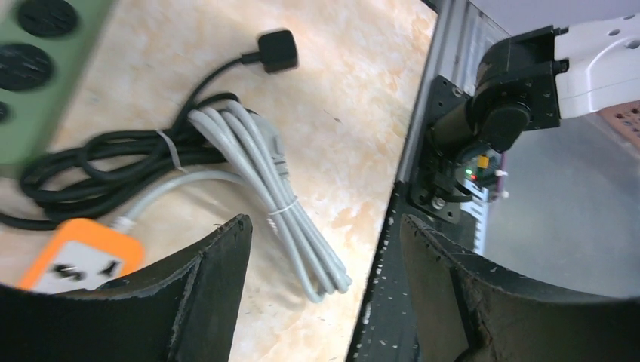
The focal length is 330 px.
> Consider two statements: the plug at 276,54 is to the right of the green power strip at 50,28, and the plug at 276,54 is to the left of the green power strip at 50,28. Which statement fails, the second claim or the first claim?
The second claim
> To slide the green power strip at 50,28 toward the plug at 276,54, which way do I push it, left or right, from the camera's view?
Right
